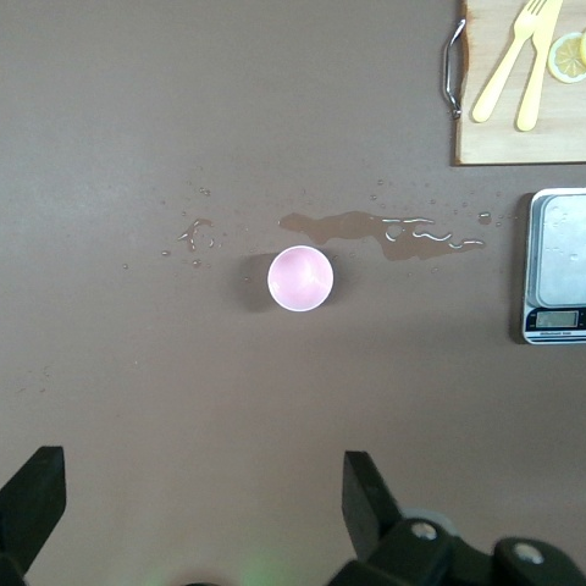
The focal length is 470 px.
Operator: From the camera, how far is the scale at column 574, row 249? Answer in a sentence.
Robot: Relative to the camera, the scale at column 574, row 249 sits at a depth of 59.1 centimetres.
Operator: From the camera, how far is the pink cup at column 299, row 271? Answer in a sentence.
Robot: Relative to the camera, the pink cup at column 299, row 271 sits at a depth of 60.8 centimetres.
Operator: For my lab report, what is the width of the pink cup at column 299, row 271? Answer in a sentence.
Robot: The estimated width of the pink cup at column 299, row 271 is 8.1 centimetres.
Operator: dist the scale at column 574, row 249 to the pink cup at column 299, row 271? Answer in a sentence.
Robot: distance from the scale at column 574, row 249 to the pink cup at column 299, row 271 is roughly 34.7 centimetres
